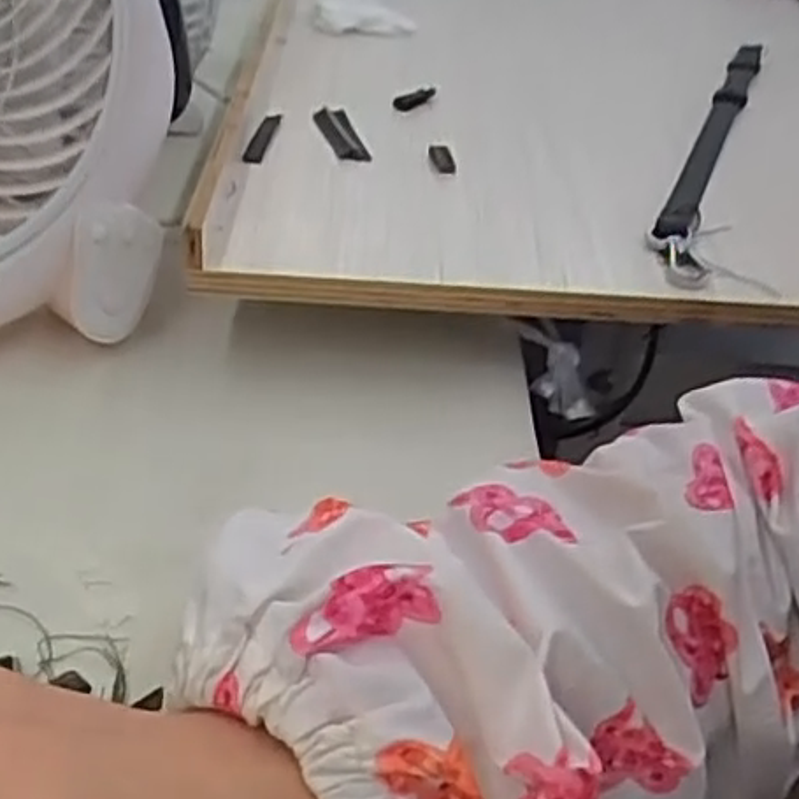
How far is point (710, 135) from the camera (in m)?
0.54
